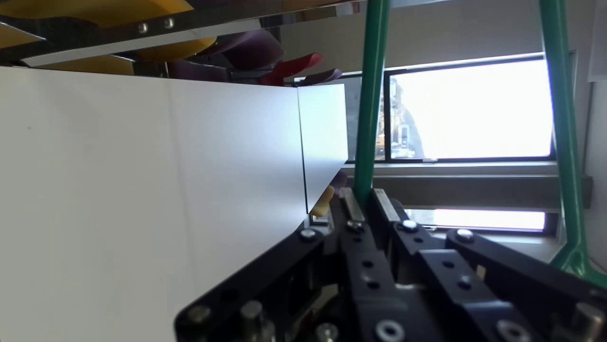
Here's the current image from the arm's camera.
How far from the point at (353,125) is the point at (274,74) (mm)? 1937 millimeters
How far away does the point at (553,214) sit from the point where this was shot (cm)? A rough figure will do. 321 centimeters
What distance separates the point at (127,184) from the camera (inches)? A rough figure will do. 27 inches
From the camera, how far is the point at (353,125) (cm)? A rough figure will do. 379 centimeters
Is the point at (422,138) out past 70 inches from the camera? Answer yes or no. yes
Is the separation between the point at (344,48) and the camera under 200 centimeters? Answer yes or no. no
